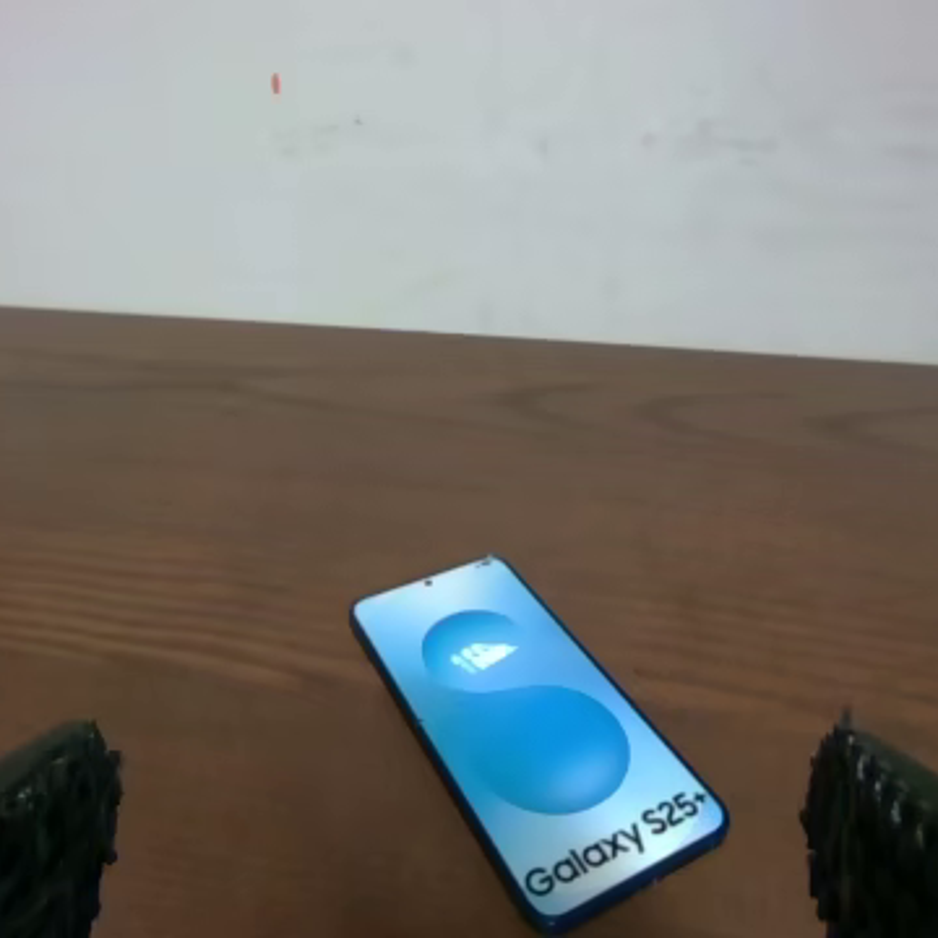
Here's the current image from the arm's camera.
how far in front of the tool tip is the phone at (595,811), along the approach
0.124m
What is the lateral distance, with direction, from the gripper tips to the phone at (595,811)?
right: 0.041m
Would you say the end effector should go up or down, in its camera view, to point directly at the phone at (595,811)?
down
